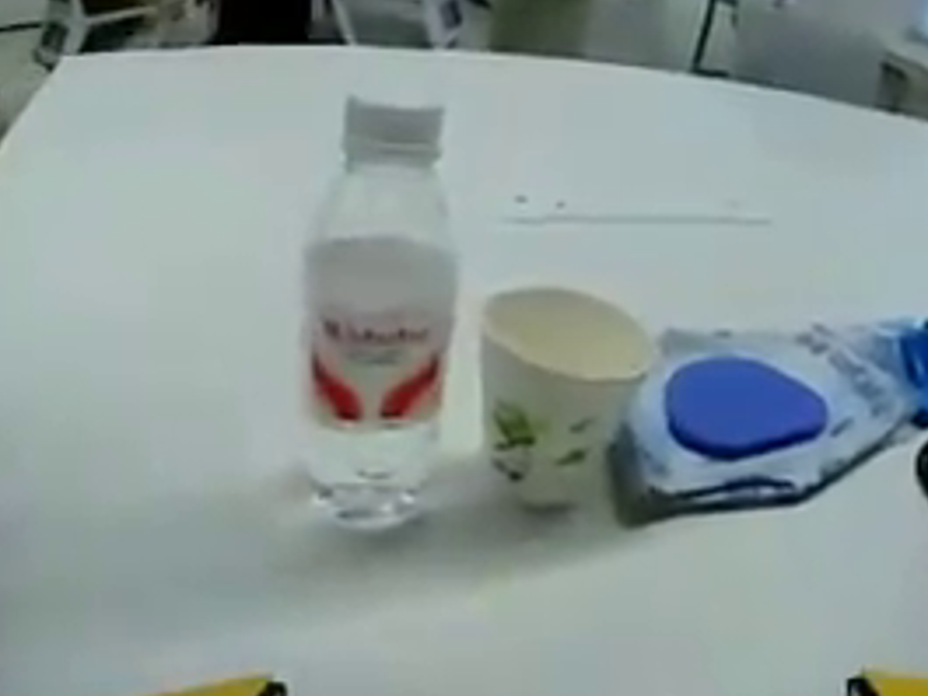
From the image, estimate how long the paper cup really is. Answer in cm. About 9 cm.
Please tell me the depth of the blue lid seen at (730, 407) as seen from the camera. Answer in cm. It's 40 cm away.
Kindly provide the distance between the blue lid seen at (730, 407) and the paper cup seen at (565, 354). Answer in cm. Estimated: 13 cm.
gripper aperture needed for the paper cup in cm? 6 cm
